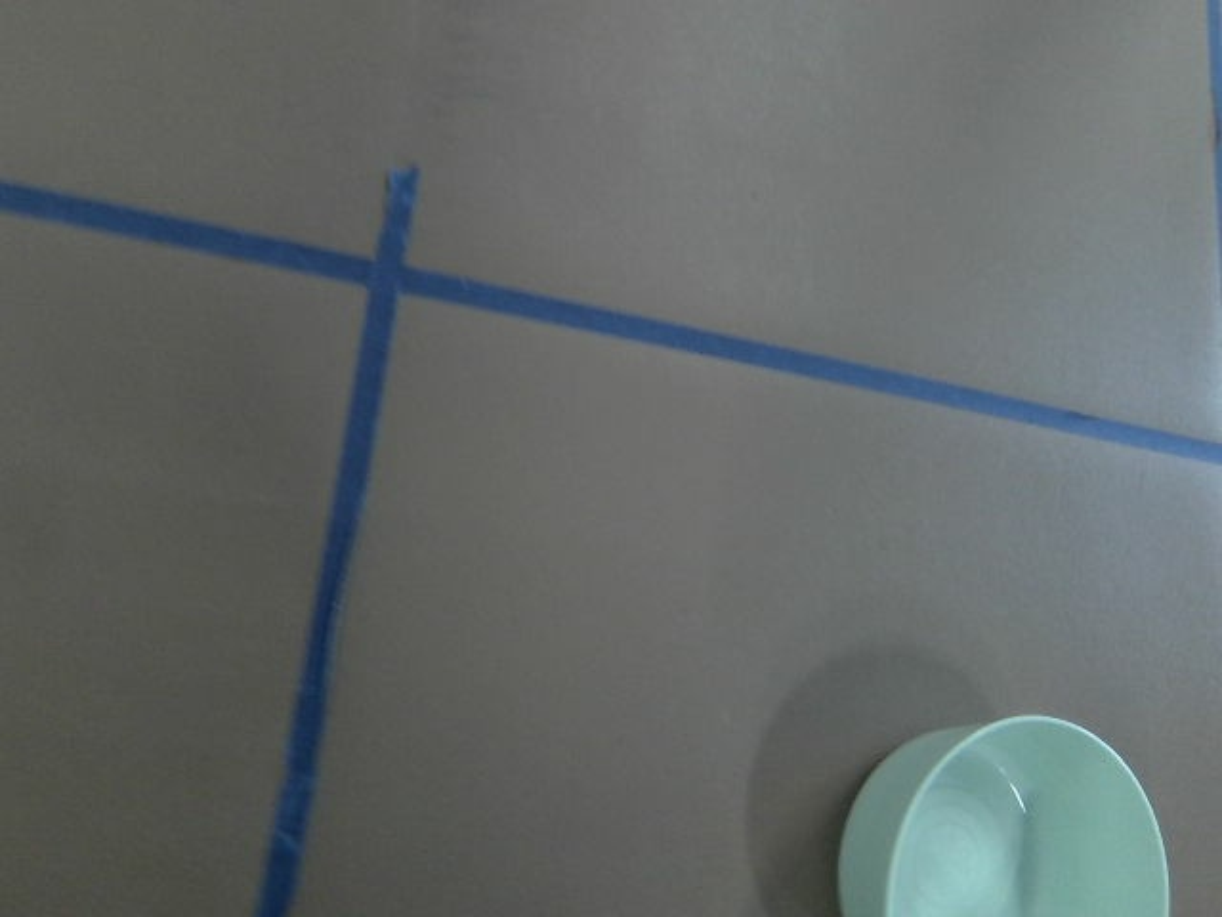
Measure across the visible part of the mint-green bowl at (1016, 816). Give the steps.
Real span ≈ 11.3 cm
Edge pixels: (850, 816), (1154, 816)
Span in the image = 1154 - 850 = 304 px
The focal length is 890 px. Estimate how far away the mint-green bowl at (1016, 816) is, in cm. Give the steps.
Depth = focal length * real span / span in the image = 890 * 11.3 / 304 = 33.1 cm
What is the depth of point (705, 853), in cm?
30.6
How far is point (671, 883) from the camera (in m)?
0.30
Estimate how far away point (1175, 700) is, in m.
0.39
